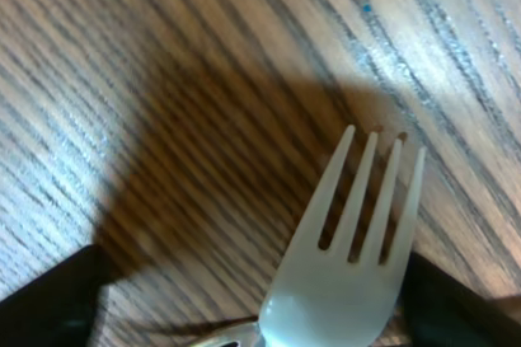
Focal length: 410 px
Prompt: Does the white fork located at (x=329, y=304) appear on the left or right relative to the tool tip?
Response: Should be right.

